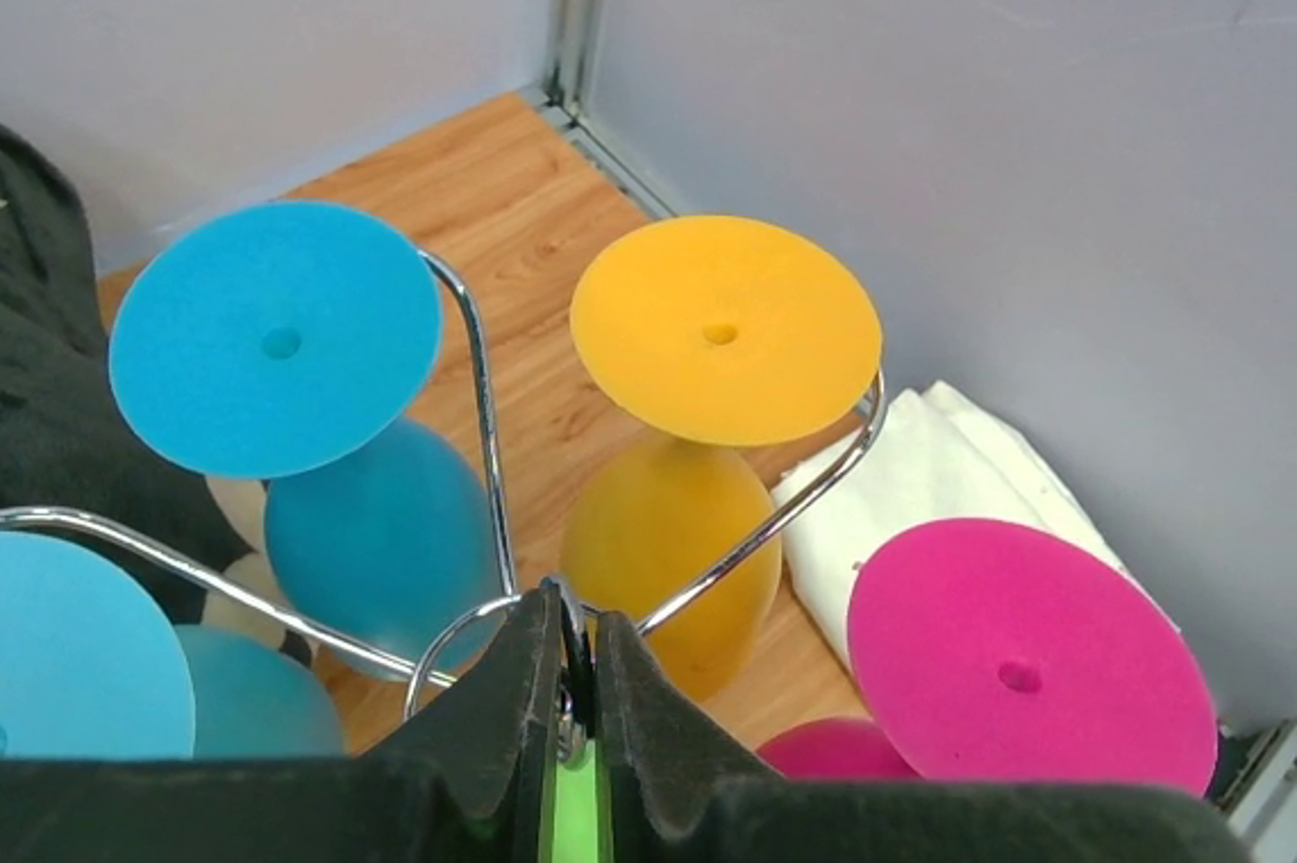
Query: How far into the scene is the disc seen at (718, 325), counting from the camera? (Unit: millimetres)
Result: 216
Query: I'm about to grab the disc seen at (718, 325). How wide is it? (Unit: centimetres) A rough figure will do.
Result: 7
